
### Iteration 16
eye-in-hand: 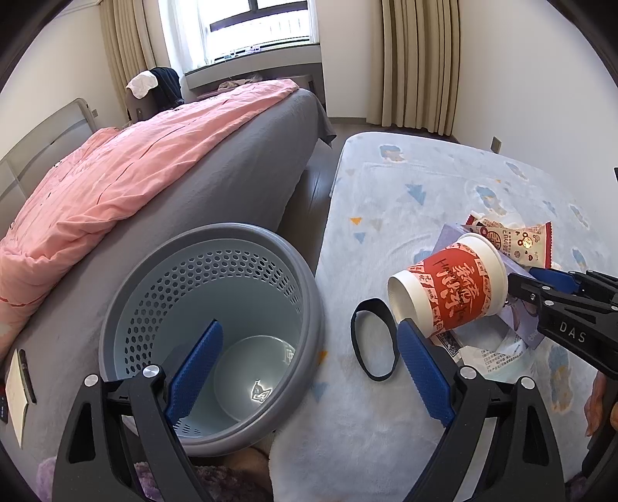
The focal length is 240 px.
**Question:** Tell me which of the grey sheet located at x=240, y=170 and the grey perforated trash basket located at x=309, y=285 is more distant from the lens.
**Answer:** The grey sheet is deeper.

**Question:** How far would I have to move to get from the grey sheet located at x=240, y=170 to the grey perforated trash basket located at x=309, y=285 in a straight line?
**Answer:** Estimated: 37.1 cm.

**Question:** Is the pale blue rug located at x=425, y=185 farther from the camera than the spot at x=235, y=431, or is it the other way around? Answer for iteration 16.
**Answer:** The pale blue rug located at x=425, y=185 is the more distant one.


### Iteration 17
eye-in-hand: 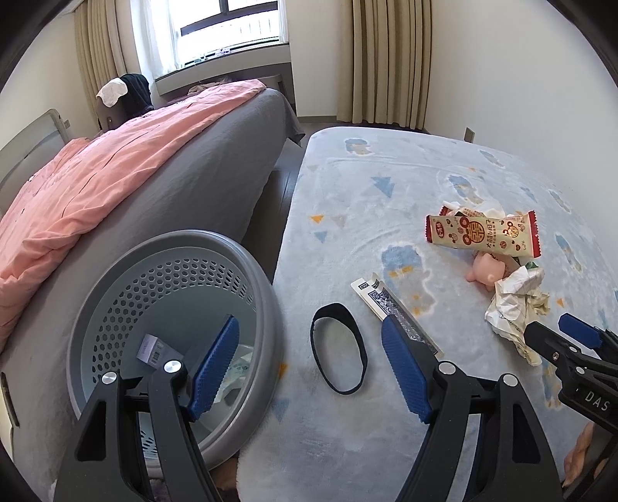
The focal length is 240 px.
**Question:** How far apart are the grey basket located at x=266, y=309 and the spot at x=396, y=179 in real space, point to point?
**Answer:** Close to 27.4 cm.

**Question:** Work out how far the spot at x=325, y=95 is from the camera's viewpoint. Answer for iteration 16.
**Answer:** It's 162.1 cm away.

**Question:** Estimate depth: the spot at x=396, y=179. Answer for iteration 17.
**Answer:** It's 32.7 cm away.

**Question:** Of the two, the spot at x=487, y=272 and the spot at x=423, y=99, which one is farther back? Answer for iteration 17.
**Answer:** The spot at x=423, y=99 is more distant.

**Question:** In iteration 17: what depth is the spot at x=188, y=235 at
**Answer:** Roughly 24.8 cm.

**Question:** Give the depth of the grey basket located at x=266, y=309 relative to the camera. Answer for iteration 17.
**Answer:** That's 18.0 cm.

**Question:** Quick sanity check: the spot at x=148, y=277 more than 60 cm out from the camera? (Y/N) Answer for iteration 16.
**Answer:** N

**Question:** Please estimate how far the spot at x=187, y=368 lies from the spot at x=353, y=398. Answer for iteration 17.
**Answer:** Approximately 12.3 cm.

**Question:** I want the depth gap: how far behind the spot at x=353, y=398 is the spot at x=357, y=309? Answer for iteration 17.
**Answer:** The gap is 4.8 cm.

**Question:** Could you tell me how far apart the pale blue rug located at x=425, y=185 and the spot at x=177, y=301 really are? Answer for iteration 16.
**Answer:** Around 42.9 cm, point to point.

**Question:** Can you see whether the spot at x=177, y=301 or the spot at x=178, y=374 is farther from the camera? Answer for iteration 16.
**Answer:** The spot at x=177, y=301 is farther.

